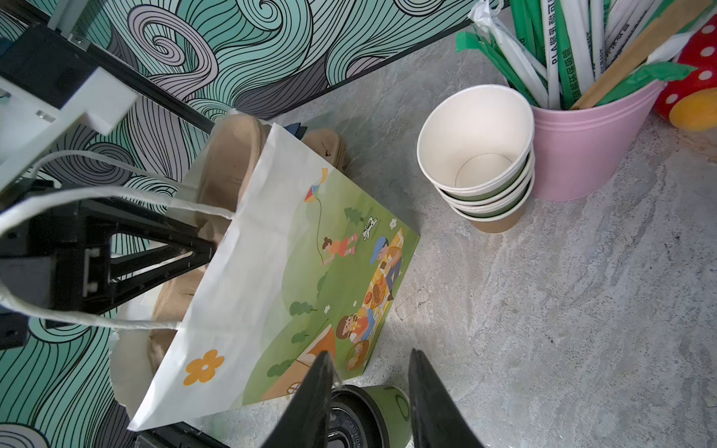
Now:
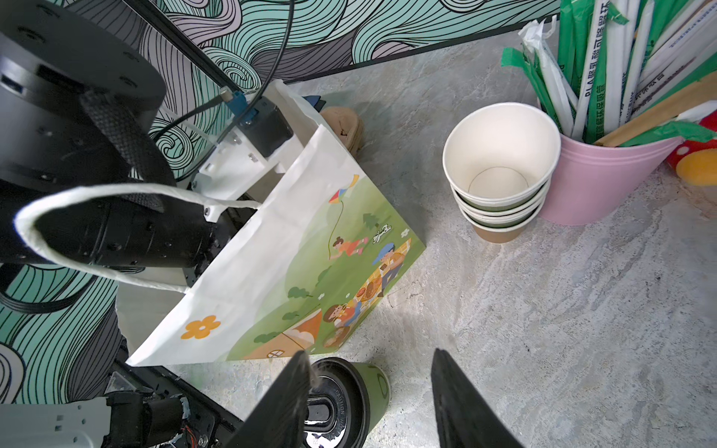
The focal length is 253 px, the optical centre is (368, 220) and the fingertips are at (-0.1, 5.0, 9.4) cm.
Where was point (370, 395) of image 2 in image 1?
[387, 421]
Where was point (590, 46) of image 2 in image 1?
[544, 13]
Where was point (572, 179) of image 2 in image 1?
[559, 151]
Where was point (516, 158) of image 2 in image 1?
[495, 141]
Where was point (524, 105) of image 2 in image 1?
[489, 86]
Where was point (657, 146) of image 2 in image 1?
[637, 97]
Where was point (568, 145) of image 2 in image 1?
[545, 116]
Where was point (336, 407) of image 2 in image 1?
[351, 441]
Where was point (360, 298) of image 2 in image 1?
[369, 305]
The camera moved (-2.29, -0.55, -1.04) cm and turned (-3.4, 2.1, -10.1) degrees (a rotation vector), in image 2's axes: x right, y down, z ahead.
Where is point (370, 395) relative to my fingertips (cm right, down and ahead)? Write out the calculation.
In image 1: (387, 421)
Lens distortion: small, but non-square pixels can throw off triangulation
Estimated depth ≈ 26.4 cm
Right of the camera ≈ 0.1 cm
Down from the camera ≈ 17.1 cm
From the fingertips = (right, down, depth) − fingertips = (0.1, 17.1, 26.4) − (-0.1, 5.0, 9.4) = (0.2, 12.1, 17.0) cm
Between the fingers? no
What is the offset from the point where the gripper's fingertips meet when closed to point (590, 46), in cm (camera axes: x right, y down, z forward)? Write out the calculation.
In image 1: (544, 13)
Lens distortion: small
Without the rotation = (544, 13) rotated by (3.4, -2.1, 10.1) degrees = (574, 28)
Disparity in y = 28 − 46 = -18 px
Pixels from centre = 28 − 220 = -192 px
Depth = (focal length × move down − pixels from centre × move ahead) / disparity = (253 × (-0.55) − (-192) × (-1.04)) / (-18) = (-139.15 − 199.68) / (-18) = -338.83 / (-18) = 18.8 cm
Right of the camera ≈ 16.5 cm
Down from the camera ≈ -12.2 cm
From the fingertips = (right, down, depth) − fingertips = (16.5, -12.2, 18.8) − (-0.1, 5.0, 9.4) = (16.6, -17.2, 9.4) cm
Between the fingers? no
